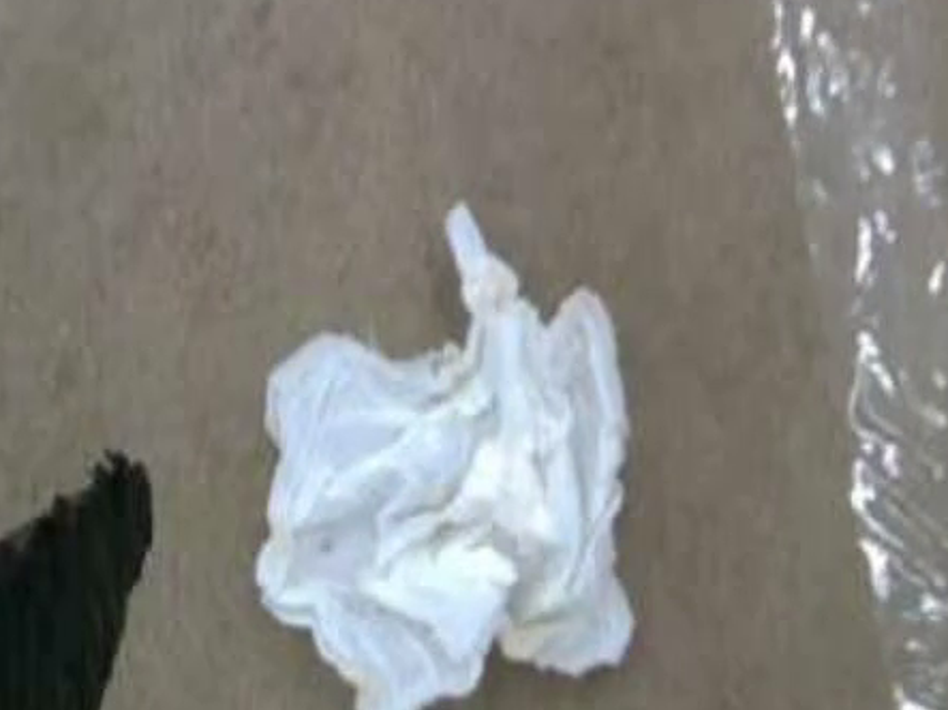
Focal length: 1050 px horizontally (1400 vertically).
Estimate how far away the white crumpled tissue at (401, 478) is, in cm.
28.9
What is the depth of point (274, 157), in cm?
31.6
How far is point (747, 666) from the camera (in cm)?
30.1
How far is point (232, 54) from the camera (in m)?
0.320
